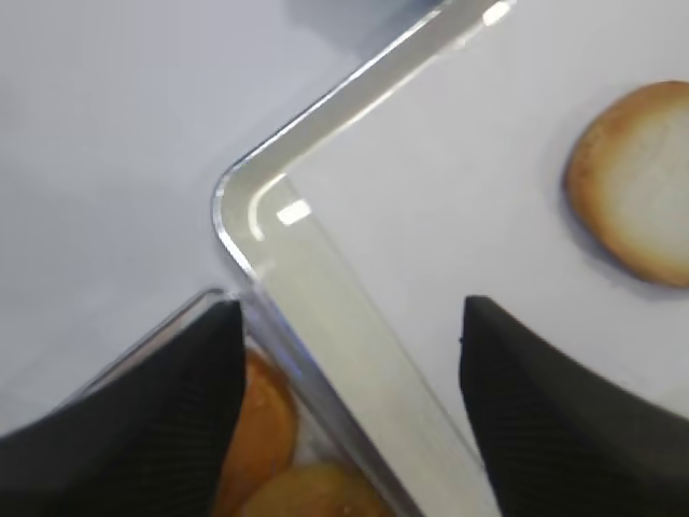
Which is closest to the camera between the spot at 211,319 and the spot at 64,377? the spot at 211,319
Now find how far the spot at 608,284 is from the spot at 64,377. 11.6 inches
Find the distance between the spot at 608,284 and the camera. 10.5 inches
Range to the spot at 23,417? 11.8 inches
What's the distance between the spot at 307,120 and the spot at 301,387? 5.4 inches
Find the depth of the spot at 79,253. 11.7 inches
